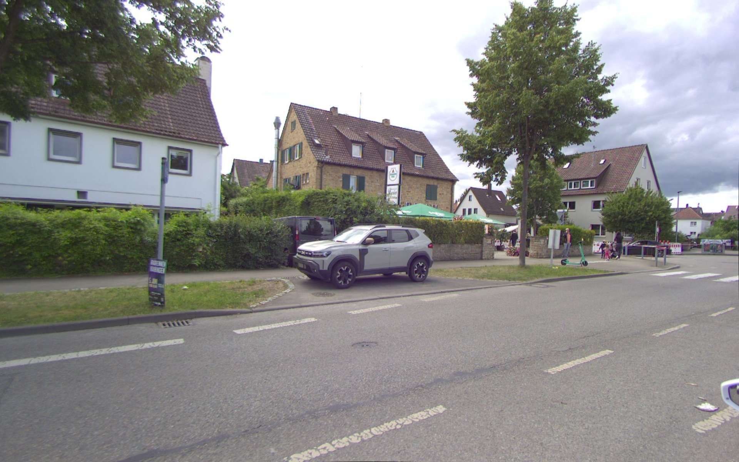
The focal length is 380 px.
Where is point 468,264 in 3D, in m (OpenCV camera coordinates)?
(3.93, 1.20, 15.38)

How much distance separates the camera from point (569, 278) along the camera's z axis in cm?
1284

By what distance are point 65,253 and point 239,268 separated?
4.56 metres

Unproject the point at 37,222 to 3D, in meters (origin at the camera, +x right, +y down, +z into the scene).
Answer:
(-8.82, -0.28, 10.00)

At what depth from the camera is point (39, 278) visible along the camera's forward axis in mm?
9296

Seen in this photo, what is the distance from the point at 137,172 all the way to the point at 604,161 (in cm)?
5259

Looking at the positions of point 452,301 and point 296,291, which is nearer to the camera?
point 452,301

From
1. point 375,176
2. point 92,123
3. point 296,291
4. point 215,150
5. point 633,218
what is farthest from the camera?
point 633,218

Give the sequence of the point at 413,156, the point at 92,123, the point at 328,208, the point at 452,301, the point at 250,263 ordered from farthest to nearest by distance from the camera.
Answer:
the point at 413,156 → the point at 92,123 → the point at 328,208 → the point at 250,263 → the point at 452,301

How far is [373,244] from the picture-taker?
10540mm

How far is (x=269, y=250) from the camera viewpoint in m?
13.5

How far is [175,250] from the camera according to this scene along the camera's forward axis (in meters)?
11.8

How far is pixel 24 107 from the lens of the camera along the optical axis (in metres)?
8.04

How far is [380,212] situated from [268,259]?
5524 mm

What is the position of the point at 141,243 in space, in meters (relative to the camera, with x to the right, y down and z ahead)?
(-6.94, 0.27, 11.36)

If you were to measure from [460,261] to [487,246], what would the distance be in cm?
435

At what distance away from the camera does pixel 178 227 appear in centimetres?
1195

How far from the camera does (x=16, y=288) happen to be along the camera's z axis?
8.24 meters

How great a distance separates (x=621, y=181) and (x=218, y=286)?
50277mm

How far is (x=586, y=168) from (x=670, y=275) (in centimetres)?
4130

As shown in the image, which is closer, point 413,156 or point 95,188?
point 95,188

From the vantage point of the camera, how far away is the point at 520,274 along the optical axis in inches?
517

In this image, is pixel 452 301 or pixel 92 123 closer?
pixel 452 301
